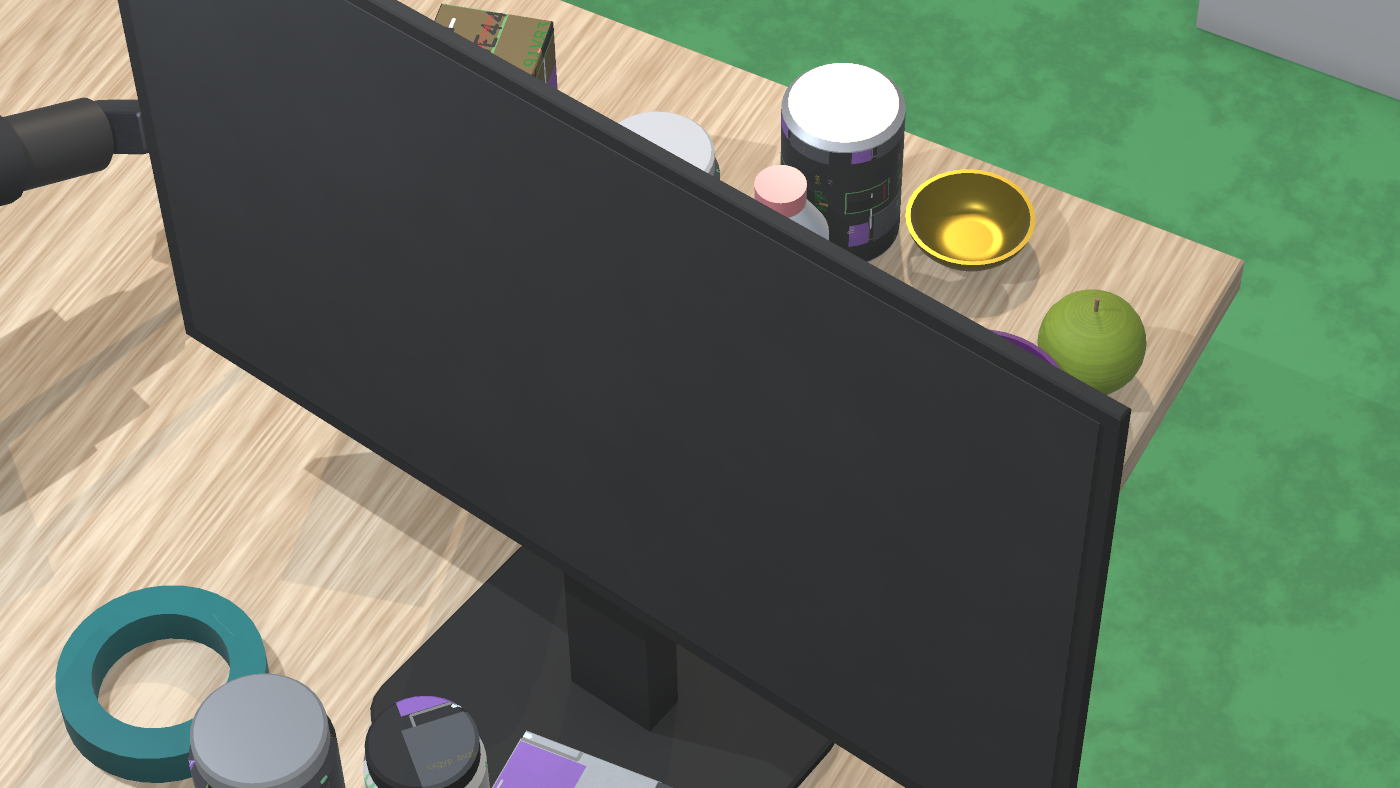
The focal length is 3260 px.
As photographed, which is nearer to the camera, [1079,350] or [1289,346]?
[1079,350]

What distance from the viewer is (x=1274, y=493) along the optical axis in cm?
301.3

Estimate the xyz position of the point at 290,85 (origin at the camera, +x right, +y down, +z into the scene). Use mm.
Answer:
(-195, -147, 1552)

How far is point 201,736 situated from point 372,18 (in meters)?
0.386

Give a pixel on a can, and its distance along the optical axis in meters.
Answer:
(848, 151), 1.919 meters

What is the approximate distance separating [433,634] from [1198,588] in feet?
4.181

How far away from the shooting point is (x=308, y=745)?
5.303 ft

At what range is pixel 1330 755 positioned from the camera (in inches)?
111.45

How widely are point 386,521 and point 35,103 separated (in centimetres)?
42.0

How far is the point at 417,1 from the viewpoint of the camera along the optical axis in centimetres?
215.6

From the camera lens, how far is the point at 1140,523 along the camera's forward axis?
299.3 centimetres

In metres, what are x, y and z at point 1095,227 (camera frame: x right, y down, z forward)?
(0.245, -0.103, 2.021)

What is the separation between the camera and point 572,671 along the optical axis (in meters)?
1.790

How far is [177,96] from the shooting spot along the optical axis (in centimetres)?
163.2

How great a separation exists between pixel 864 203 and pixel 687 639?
396 millimetres

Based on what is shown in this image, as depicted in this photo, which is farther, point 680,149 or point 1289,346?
point 1289,346

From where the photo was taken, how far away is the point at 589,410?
1.570 metres

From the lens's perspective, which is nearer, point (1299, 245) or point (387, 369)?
point (387, 369)
